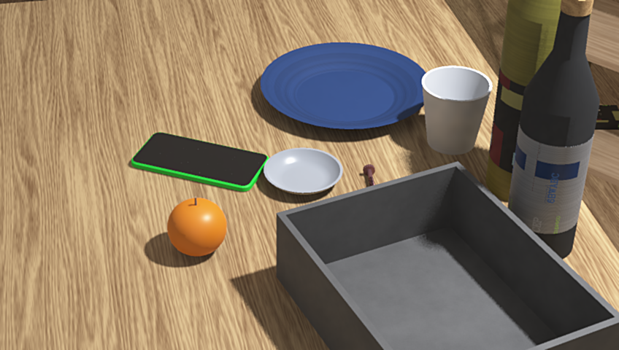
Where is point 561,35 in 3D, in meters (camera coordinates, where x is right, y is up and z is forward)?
(0.244, 0.135, 1.119)

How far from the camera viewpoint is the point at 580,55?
1127 millimetres

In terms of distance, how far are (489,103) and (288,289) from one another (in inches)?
18.17

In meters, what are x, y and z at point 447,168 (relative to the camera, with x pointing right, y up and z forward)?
(0.148, 0.007, 1.241)

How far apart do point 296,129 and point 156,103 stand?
0.19 metres

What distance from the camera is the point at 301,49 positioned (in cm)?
158.0

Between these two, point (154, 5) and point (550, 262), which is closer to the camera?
point (550, 262)

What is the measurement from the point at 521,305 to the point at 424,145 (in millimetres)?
310

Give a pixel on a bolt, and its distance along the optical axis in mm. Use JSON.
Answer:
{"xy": [369, 173], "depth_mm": 1361}

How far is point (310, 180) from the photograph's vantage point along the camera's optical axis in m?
1.36

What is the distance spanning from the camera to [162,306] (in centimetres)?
117.8

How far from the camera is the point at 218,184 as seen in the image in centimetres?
134.7

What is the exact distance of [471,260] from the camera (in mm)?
1241

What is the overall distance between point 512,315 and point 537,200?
0.405 ft

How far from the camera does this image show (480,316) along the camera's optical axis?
3.831 ft

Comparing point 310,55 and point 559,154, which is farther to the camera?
point 310,55

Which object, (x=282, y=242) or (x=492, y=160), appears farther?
(x=492, y=160)

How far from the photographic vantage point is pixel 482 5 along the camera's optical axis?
321.8 cm

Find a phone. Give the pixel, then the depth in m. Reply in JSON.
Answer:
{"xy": [200, 161], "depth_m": 1.379}
